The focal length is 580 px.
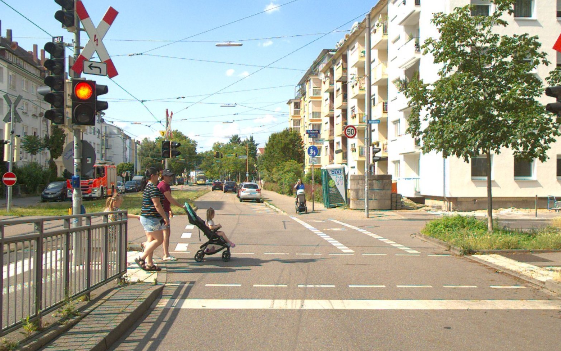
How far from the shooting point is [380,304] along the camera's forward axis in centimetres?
713

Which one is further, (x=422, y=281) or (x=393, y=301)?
(x=422, y=281)

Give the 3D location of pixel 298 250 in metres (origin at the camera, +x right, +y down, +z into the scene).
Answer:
(0.41, 1.59, 12.96)

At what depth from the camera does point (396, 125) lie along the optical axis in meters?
42.5

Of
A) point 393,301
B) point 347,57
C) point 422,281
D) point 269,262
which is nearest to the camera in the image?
point 393,301

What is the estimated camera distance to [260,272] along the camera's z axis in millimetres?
9618

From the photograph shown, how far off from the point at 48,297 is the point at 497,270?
7469 millimetres

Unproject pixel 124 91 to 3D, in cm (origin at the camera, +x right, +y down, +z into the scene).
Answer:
(-283, -145, 1053)

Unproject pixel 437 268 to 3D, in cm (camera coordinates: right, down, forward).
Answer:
(278, 156, 1027)

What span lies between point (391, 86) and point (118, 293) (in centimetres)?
3756

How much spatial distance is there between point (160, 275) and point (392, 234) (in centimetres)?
927

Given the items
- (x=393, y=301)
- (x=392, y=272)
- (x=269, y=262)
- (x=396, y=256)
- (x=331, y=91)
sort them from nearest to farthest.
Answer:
1. (x=393, y=301)
2. (x=392, y=272)
3. (x=269, y=262)
4. (x=396, y=256)
5. (x=331, y=91)

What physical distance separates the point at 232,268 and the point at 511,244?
20.9ft

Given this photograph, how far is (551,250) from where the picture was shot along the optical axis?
12445 millimetres

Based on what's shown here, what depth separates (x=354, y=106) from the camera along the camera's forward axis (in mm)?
55549

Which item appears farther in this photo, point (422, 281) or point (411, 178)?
point (411, 178)

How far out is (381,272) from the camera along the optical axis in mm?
9535

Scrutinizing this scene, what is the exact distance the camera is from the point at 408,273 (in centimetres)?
963

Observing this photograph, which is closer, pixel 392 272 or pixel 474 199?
pixel 392 272

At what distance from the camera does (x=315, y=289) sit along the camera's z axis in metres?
8.07

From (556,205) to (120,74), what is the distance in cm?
2702

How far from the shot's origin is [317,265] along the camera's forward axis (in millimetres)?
10337

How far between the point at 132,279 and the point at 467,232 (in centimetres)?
942
